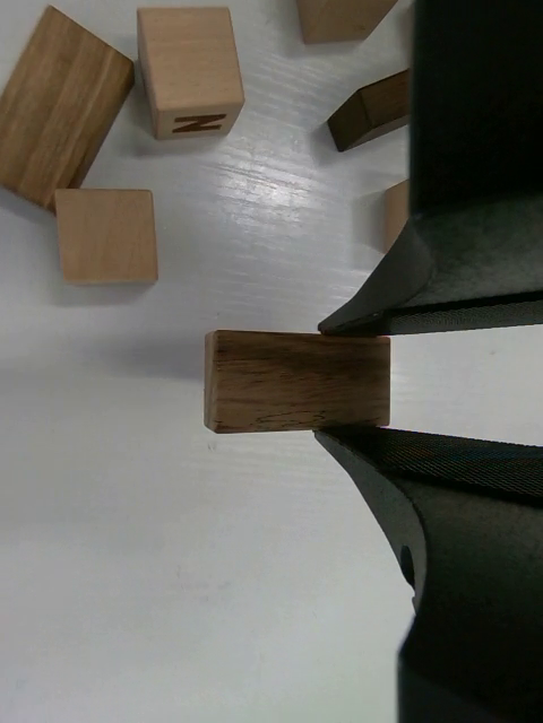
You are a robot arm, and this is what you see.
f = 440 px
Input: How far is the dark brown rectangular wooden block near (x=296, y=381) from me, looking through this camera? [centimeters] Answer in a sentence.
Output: The dark brown rectangular wooden block near (x=296, y=381) sits about 13 centimeters away.
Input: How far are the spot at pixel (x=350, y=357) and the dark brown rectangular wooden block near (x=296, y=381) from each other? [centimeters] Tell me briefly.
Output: About 2 centimeters.
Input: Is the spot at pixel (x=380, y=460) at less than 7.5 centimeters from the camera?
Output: No
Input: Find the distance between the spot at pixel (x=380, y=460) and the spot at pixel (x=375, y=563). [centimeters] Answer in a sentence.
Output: I get 15 centimeters.
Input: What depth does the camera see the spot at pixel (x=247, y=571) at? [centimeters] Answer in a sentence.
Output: The camera is 20 centimeters from the spot at pixel (x=247, y=571).
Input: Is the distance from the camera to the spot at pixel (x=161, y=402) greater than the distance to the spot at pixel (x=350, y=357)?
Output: Yes
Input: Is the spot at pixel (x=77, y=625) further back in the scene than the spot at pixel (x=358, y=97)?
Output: Yes
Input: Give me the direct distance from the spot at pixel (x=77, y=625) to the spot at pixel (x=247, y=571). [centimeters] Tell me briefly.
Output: About 7 centimeters apart.
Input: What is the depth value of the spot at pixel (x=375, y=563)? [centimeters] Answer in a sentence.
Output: It's about 22 centimeters away.
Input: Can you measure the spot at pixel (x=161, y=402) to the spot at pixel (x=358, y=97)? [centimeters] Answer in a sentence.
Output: I get 14 centimeters.
